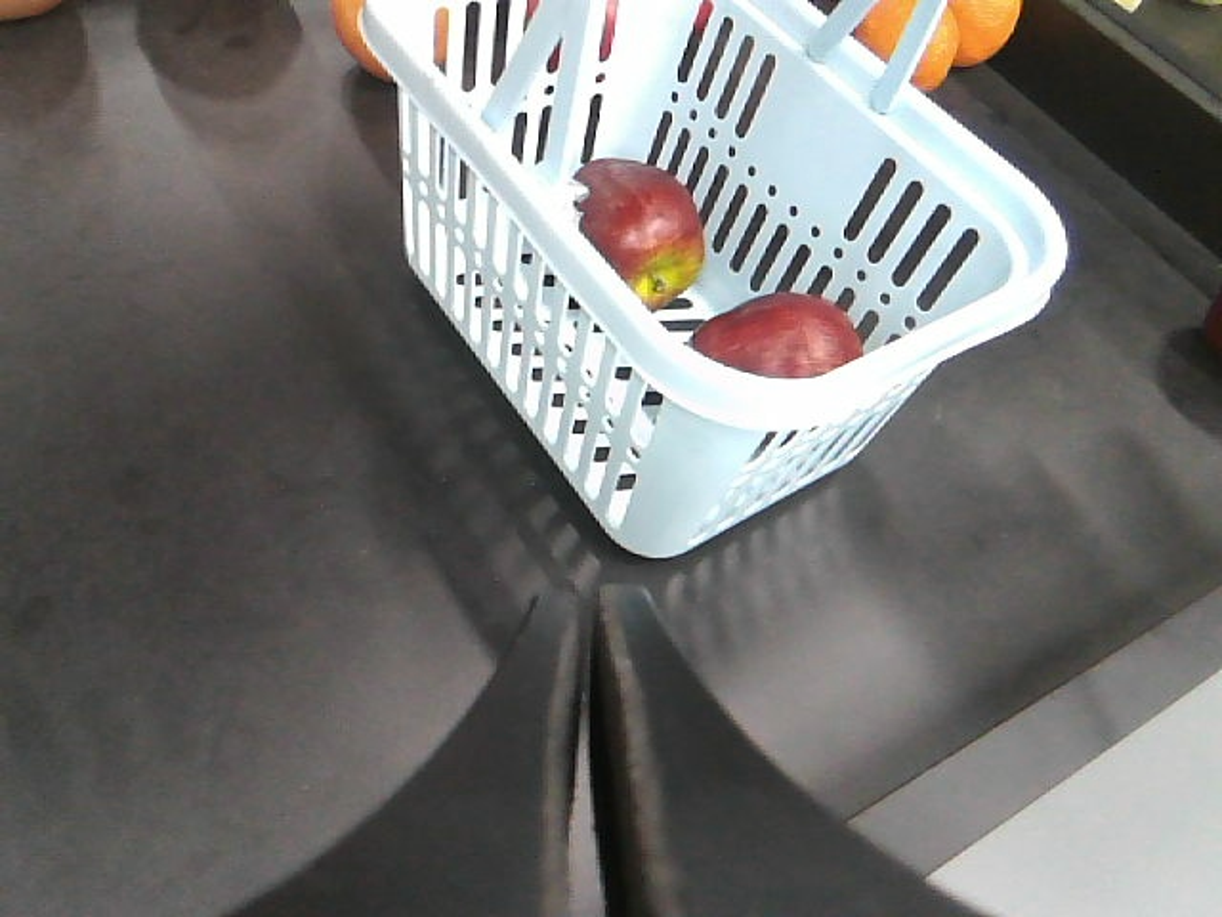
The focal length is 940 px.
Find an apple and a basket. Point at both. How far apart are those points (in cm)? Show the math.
Apple: at (638, 211), depth ≈ 46.1 cm
Basket: at (837, 186), depth ≈ 44.5 cm
Difference across the image ≈ 9.3 cm
Depth difference = 46.1 − 44.5 = 1.6 cm
Distance = √(difference across the image² + depth difference²) = √(9.3² + 1.6²) = 9.4 cm
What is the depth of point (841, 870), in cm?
6.2
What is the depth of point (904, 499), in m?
0.473
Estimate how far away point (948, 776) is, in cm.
36.3
